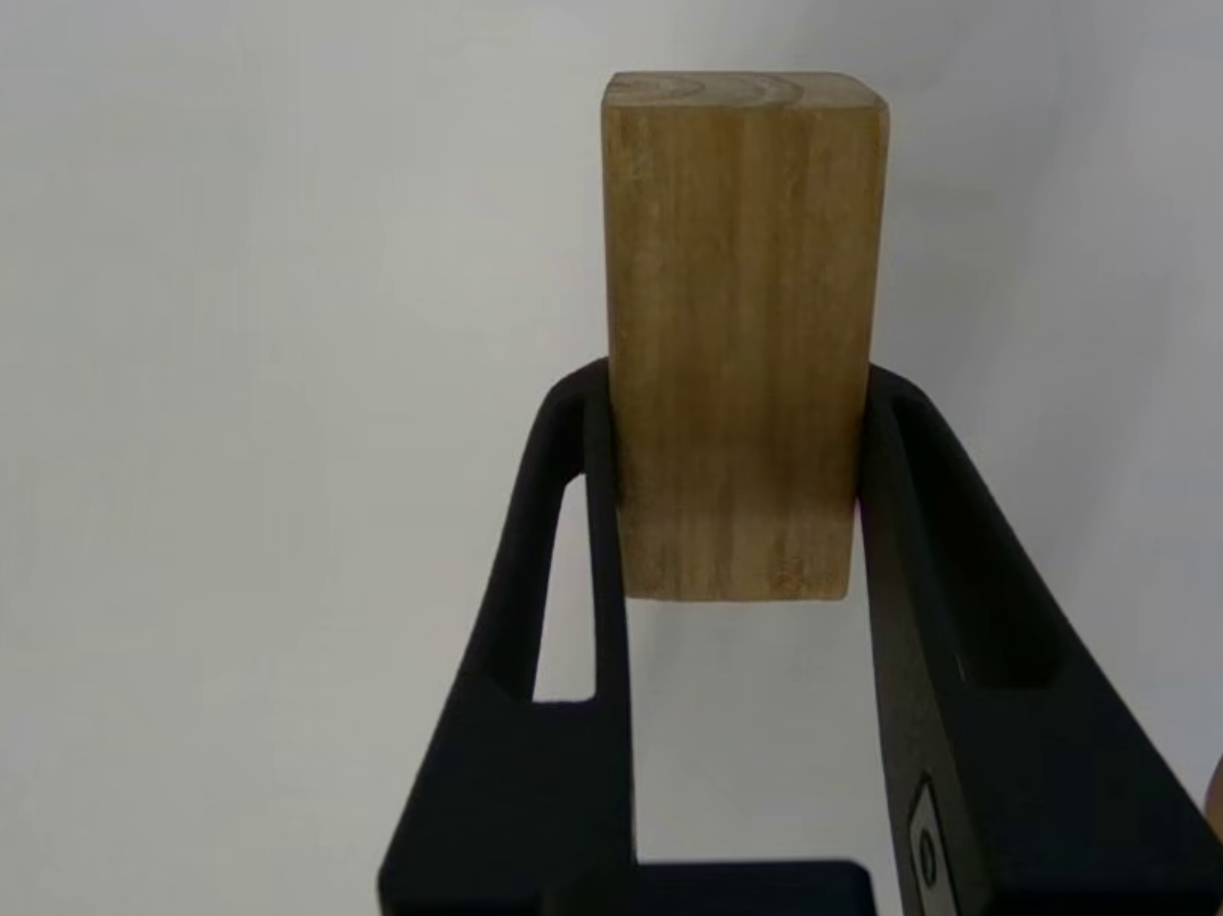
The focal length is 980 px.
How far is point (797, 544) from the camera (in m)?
0.116
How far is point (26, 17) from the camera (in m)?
0.193
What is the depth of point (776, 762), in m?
0.251
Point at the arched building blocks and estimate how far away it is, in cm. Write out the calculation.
Pixel: (742, 319)
Edge pixels: (609, 338), (870, 338)
Span in the image = 870 - 609 = 261 px
Actual span ≈ 2.8 cm
Distance = focal length × actual span / span in the image = 980 × 2.8 / 261 = 10.5 cm
